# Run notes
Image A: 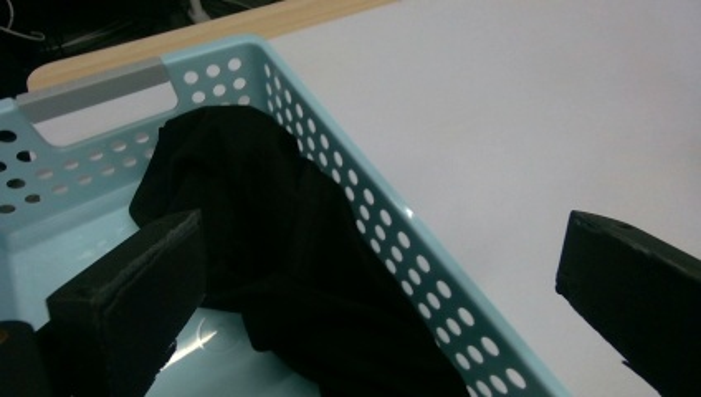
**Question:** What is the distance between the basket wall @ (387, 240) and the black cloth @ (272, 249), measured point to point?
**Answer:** Looks like 64 millimeters.

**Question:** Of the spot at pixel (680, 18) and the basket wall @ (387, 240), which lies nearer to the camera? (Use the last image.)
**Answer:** the basket wall @ (387, 240)

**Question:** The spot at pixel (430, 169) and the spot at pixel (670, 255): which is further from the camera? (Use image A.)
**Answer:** The spot at pixel (430, 169) sits farther back.

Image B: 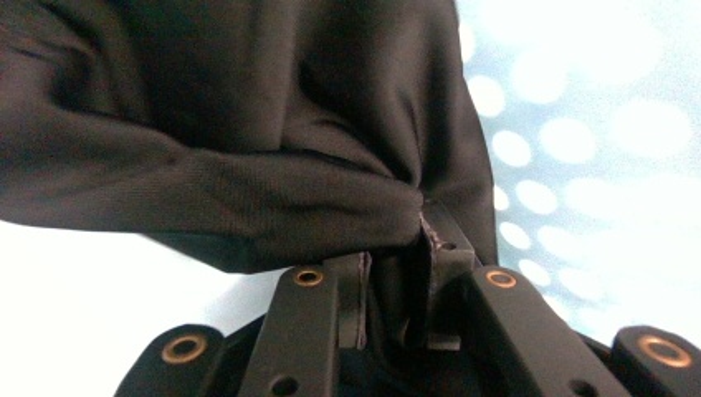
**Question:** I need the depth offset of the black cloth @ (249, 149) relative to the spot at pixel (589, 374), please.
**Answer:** The black cloth @ (249, 149) is farther by 44 millimeters.

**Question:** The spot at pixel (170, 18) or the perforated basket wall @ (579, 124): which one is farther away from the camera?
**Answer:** It's the perforated basket wall @ (579, 124).

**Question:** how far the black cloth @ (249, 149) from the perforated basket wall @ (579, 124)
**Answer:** Just about 145 millimeters.

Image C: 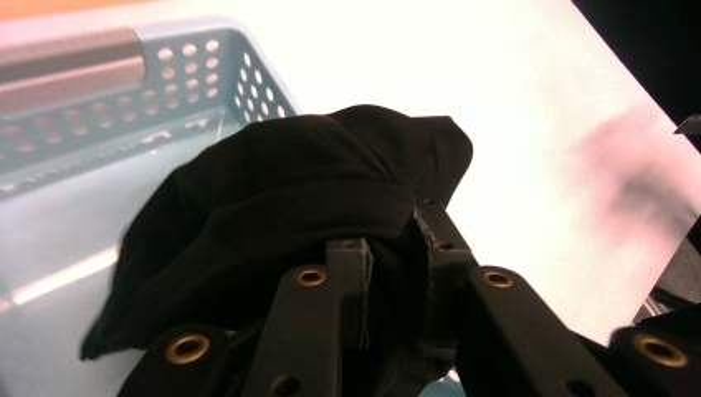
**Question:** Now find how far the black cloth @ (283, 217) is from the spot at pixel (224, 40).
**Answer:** That's roughly 195 millimeters.

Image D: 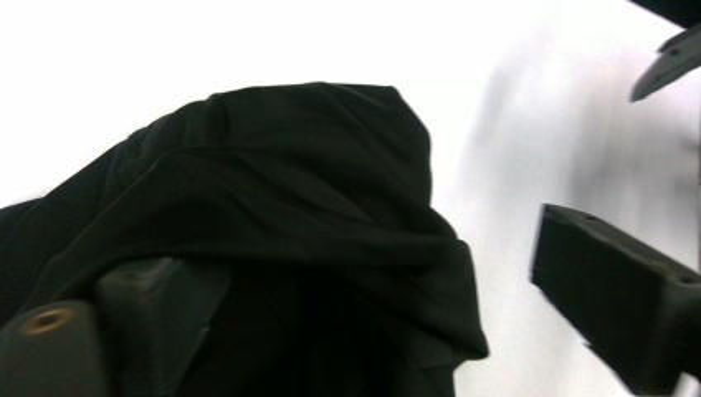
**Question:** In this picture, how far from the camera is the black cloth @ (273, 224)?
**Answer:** It's roughly 100 millimeters from the lens.

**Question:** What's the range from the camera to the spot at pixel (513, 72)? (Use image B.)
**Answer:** Around 146 millimeters.

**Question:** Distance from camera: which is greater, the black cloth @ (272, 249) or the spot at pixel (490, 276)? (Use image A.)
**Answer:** The spot at pixel (490, 276) lies farther out.

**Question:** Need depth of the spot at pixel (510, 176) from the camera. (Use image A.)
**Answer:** 299 millimeters, roughly.

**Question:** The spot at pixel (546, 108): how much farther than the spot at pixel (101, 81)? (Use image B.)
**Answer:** Something like 63 millimeters.

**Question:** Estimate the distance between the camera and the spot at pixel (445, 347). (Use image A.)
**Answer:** About 186 millimeters from the camera.

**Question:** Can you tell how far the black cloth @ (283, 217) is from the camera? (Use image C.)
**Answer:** That's 92 millimeters.

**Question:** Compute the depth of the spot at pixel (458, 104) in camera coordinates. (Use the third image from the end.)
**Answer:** The spot at pixel (458, 104) sits about 118 millimeters away.

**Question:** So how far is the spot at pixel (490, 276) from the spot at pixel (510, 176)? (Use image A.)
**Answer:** approx 96 millimeters

